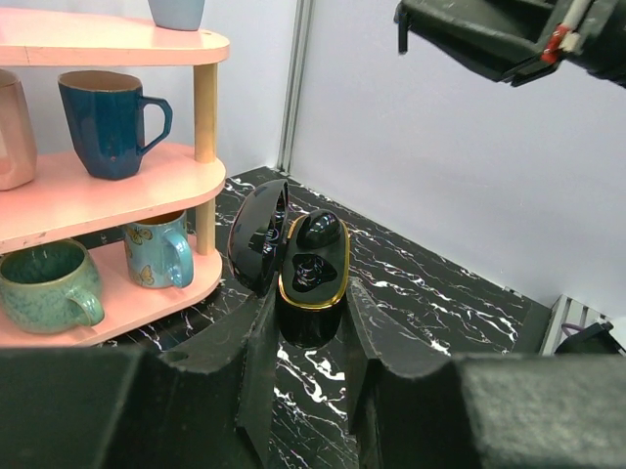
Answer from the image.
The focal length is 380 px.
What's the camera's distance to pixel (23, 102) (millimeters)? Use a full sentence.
The camera is separated from pixel (23, 102) by 389 mm.
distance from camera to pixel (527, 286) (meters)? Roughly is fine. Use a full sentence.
Pixel (527, 286) is at a depth of 0.79 m.
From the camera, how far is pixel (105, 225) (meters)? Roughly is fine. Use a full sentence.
Pixel (105, 225) appears at a camera distance of 0.41 m.
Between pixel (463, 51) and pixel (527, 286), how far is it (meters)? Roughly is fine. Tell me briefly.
Straight-line distance, pixel (527, 286) to pixel (463, 51): 0.69 m.
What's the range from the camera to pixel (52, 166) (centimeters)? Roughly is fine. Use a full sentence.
The distance between the lens and pixel (52, 166) is 47 cm.
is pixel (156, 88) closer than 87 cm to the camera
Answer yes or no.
yes
